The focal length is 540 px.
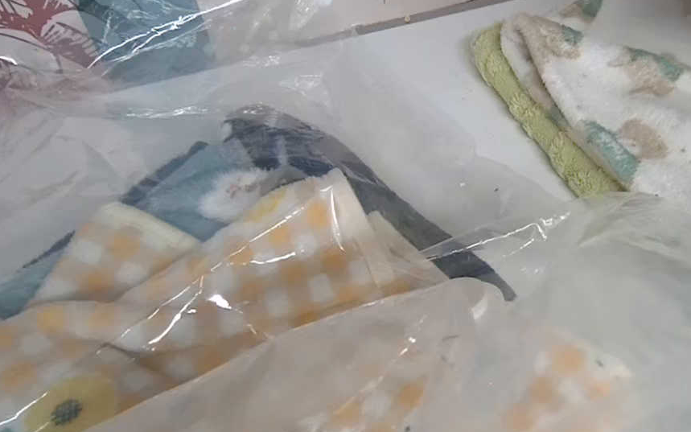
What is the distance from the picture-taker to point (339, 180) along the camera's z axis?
33.8 centimetres

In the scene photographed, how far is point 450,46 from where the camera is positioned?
1.751 feet

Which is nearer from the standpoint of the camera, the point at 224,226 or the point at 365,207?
the point at 224,226

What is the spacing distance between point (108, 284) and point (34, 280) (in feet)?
0.131

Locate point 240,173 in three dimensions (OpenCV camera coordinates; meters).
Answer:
(-0.058, -0.023, 0.365)

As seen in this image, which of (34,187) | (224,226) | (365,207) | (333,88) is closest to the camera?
(224,226)

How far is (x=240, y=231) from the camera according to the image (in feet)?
1.100

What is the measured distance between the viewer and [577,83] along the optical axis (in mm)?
417

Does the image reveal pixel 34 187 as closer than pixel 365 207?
No

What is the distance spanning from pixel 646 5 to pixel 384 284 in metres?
0.358

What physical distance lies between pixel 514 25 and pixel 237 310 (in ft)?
1.030

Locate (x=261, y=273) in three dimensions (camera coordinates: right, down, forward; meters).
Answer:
(-0.043, 0.032, 0.328)

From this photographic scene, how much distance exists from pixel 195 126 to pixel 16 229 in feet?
0.436

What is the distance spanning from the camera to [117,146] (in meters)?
0.473

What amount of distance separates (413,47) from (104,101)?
258 mm

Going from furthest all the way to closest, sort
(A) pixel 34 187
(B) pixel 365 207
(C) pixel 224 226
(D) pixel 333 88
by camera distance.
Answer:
(D) pixel 333 88 > (A) pixel 34 187 > (B) pixel 365 207 > (C) pixel 224 226

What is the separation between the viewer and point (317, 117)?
1.577 feet

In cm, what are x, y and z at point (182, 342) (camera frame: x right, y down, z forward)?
(-8.0, 6.3, 31.5)

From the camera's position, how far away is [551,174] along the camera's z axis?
0.428 metres

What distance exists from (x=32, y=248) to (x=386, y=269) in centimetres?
23.7

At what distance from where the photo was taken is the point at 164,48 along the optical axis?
529mm

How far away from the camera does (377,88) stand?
49.9cm
